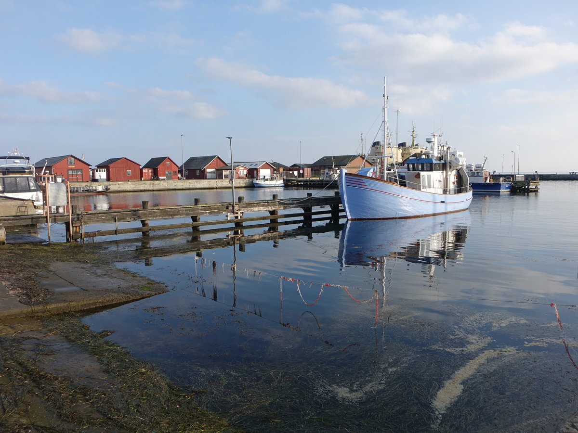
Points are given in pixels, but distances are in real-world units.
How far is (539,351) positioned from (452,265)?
26.4 feet

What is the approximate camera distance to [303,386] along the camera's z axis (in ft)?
19.7

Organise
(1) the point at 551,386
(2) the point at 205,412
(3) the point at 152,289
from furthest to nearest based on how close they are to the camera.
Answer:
(3) the point at 152,289 → (1) the point at 551,386 → (2) the point at 205,412

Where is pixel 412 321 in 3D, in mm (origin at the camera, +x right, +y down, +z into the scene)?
(2808, 2381, 8961)

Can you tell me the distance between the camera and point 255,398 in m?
5.59

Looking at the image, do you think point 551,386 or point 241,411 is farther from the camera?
point 551,386

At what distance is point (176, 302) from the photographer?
972 centimetres

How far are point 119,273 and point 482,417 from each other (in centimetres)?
1000

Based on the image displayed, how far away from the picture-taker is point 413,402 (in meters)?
5.72

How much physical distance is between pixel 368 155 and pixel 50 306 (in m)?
24.0

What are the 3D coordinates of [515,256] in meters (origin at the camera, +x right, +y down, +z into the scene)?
(9.83, 1.75, 17.14)

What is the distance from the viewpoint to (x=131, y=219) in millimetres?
19344

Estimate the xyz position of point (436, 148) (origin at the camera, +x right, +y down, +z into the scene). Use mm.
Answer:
(12550, -5813, 33625)

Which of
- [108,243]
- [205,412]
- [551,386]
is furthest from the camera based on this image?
[108,243]

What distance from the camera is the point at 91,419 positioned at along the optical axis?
435 cm

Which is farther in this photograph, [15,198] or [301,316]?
[15,198]

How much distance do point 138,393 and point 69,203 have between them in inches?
575

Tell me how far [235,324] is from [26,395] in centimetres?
433

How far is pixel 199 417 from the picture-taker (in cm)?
488

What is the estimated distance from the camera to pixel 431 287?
39.7 feet

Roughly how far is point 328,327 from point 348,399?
2801 millimetres

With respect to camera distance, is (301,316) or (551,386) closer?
(551,386)

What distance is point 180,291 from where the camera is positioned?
1071 centimetres
